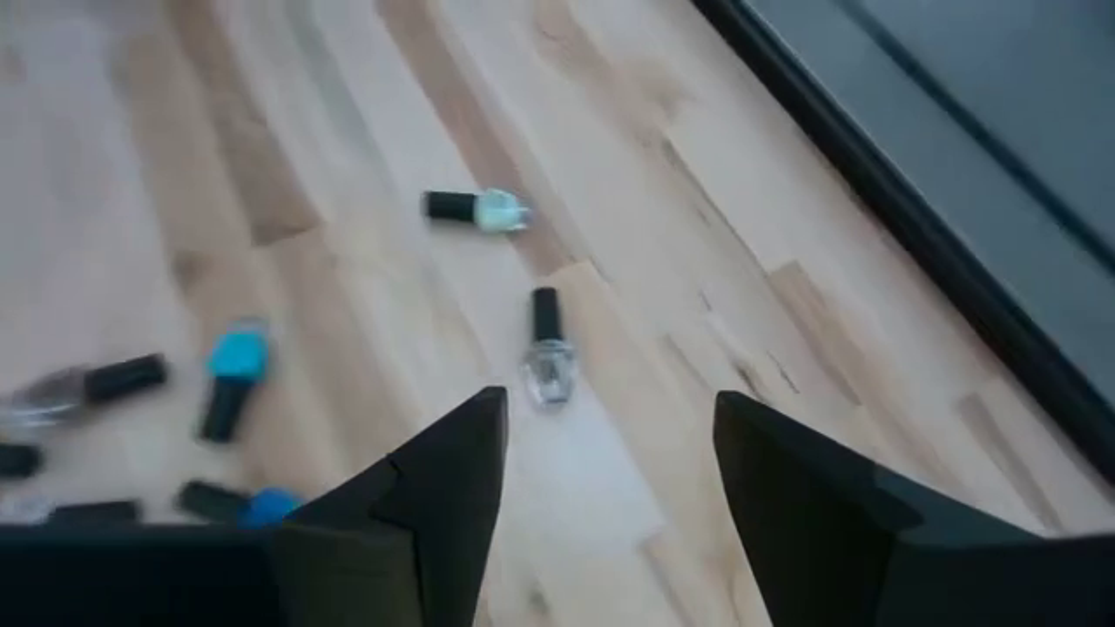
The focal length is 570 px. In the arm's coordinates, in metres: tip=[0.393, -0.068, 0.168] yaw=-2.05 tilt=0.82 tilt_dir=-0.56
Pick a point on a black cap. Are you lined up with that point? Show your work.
Black cap: at (117, 380)
Spot straight below the gripper: (546, 521)
Offset right in the picture ≈ -0.209 m
Offset up in the picture ≈ 0.060 m
Picture right, in the arm's axes = (cos(yaw), sin(yaw)) = (cos(-2.05), sin(-2.05)) = (-0.461, -0.887)
Picture up, in the arm's axes = (-sin(yaw), cos(yaw)) = (0.887, -0.461)
Move = offset right · picture right + offset up · picture up = -0.209 · (-0.461, -0.887) + 0.060 · (0.887, -0.461) = (0.150, 0.158) m
Target = tip + move = (0.393, -0.068) + (0.150, 0.158) = (0.543, 0.090) m
Length of the move = √(0.150² + 0.158²) = 0.218 m
Lined up (within 0.02 m)? 0.218 ≥ 0.02, so no
